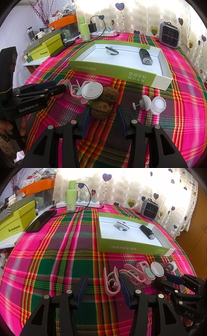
Please give distance of the white power strip at pixel <106, 32> from the shallow green box at pixel <112, 74>. I need it in centimetres. Return JSON.
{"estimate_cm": 37.0}
How far apart, point to point, are the green bottle at pixel <83, 30> and the white round disc at pixel <92, 92>, in centimetres? Return JSON.
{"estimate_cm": 38.2}
What's the distance from my viewpoint to the white power strip at pixel <106, 32>, in centimetres? Return JSON.
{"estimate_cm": 39.1}
For the log: distance between pixel <102, 120> and pixel <95, 31>, in centimetres? Return JSON.
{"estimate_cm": 53.7}
Guess how far pixel <95, 31> is from the lens. I need it in centimetres. Return JSON.
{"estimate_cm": 44.1}
Checking: how far is the green bottle at pixel <83, 30> from my camera right now, in centimetres? Return JSON.
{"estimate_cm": 33.1}
